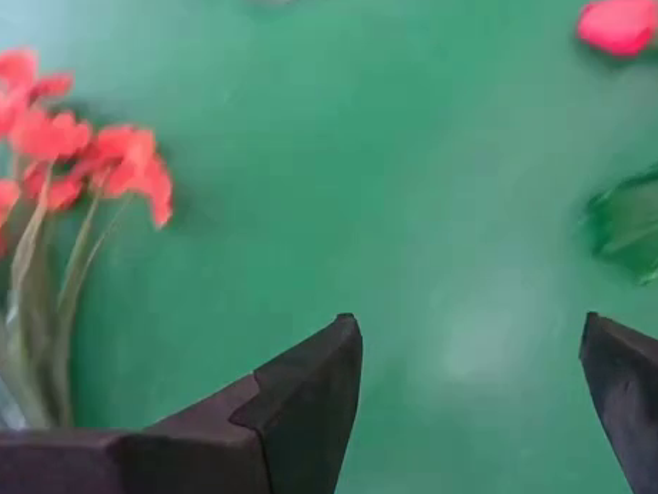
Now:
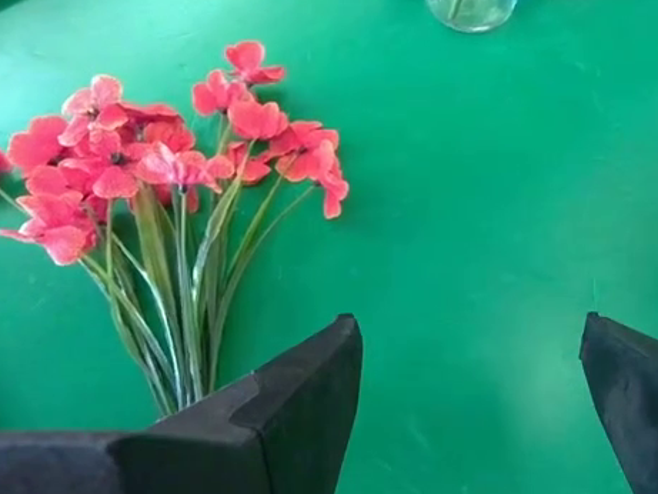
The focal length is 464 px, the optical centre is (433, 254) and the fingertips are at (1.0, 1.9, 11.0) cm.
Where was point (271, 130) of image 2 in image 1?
[72, 145]
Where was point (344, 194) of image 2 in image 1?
[166, 197]
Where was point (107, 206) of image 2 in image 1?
out of view
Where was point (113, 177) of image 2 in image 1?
out of view
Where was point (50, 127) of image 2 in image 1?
out of view
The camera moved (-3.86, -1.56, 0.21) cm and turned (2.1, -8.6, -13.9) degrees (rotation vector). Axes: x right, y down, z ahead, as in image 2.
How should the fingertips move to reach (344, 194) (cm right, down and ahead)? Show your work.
Match in image 1: (166, 197)
Lens distortion: small
With the camera's turn undone = (166, 197) rotated by (-2.1, 8.6, 13.9) degrees = (270, 167)
Parallax in x = 270 - 344 = -74 px
Pixels from centre = 270 - 433 = -163 px
Depth = (focal length * move right - pixels from centre * move ahead) / parallax = (464 * (-3.86) - (-163) * 0.21) / (-74) = (-1791.04 - (-34.23)) / (-74) = -1756.81 / (-74) = 23.7 cm
Right of the camera = (x - centre x) * depth / focal length = (344 - 433) * 23.7 / 464 = -4.5 cm
Down from the camera = (y - centre y) * depth / focal length = (194 - 254) * 23.7 / 464 = -3.1 cm
From the fingertips = (right, down, depth) - fingertips = (-4.5, -3.1, 23.7) - (1.0, 1.9, 11.0) = (-5.5, -5.0, 12.7) cm
If I closed now, would that point be between the fingertips? no
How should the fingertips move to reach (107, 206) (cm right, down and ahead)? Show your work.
Match in image 1: out of view, so can't triangulate
Depth by eye ~ 22.7 cm
Right of the camera ~ -16.2 cm
Down from the camera ~ -2.4 cm
From the fingertips = (right, down, depth) - fingertips = (-16.2, -2.4, 22.7) - (1.0, 1.9, 11.0) = (-17.2, -4.3, 11.7) cm
If I closed now, would that point be between the fingertips? no
